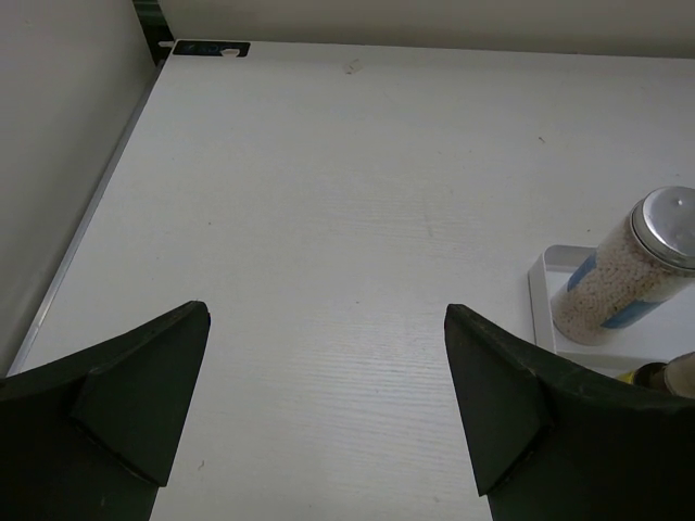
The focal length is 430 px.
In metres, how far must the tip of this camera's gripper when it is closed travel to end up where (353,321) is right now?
0.26

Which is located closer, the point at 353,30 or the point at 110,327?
the point at 110,327

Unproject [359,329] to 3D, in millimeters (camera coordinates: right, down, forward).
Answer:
(19, 60, 399)

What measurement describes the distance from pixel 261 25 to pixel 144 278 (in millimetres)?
421

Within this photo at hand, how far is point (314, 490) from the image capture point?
0.33 meters

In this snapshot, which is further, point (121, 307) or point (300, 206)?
point (300, 206)

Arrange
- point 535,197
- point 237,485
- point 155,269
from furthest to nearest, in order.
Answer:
point 535,197, point 155,269, point 237,485

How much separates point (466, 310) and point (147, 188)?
45.7 centimetres

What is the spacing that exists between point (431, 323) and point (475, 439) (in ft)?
0.94

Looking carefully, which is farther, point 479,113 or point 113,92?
point 113,92

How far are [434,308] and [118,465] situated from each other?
0.34 m

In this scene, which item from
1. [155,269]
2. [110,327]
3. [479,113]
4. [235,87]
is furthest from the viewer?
[235,87]

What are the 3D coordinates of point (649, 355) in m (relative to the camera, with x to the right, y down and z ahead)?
(0.274, 0.080, 0.372)

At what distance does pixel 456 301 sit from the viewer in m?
0.41

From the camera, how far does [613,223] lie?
44.7 centimetres

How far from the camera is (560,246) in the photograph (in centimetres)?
39.6

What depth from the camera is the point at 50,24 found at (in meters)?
0.46

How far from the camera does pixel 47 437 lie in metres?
0.07

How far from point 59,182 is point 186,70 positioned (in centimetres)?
23.7

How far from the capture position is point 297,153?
51.1 centimetres

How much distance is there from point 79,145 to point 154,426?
0.53m

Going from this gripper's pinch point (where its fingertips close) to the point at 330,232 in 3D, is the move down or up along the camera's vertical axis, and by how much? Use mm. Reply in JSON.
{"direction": "up", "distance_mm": 50}

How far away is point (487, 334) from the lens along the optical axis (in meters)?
0.11

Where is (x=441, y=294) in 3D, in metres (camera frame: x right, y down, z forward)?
(0.099, 0.029, 0.413)

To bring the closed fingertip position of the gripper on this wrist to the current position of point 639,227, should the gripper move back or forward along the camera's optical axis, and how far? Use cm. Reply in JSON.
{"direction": "forward", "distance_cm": 12.0}

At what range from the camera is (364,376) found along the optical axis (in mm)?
377

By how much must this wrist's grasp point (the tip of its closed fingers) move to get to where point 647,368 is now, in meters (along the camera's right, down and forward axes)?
(0.196, 0.048, 0.111)
